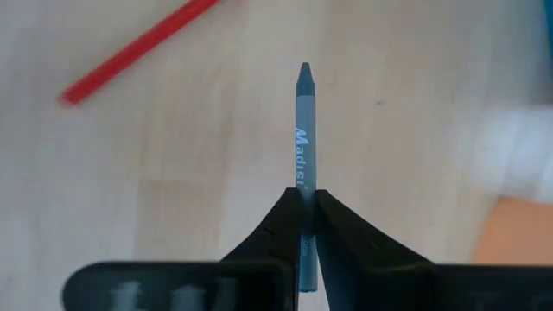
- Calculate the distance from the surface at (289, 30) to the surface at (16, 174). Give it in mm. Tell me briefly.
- About 156 millimeters apart.
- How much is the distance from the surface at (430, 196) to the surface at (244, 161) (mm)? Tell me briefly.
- roughly 151 millimeters
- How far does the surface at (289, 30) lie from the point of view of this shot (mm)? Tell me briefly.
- Estimated at 160 millimeters.
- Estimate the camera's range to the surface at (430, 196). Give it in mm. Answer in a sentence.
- It's roughly 217 millimeters from the lens.
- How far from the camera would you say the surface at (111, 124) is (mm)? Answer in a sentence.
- It's roughly 141 millimeters from the lens.
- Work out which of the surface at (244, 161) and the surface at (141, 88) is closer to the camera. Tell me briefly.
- The surface at (141, 88), it seems.
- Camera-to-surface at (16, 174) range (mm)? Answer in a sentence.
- The camera is 132 millimeters from the surface at (16, 174).
